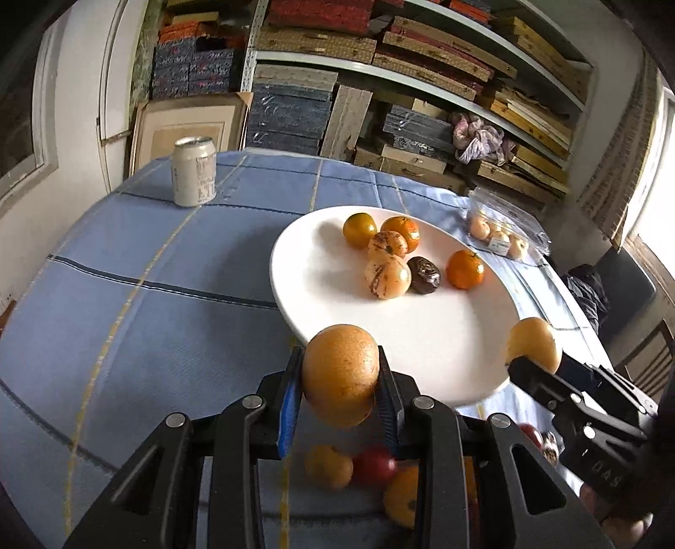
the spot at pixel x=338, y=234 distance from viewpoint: 29 cm
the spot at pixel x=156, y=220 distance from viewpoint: 26 cm
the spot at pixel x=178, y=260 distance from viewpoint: 23 cm
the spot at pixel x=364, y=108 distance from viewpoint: 103 cm
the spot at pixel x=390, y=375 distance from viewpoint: 9 cm
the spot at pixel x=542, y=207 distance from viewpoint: 122 cm
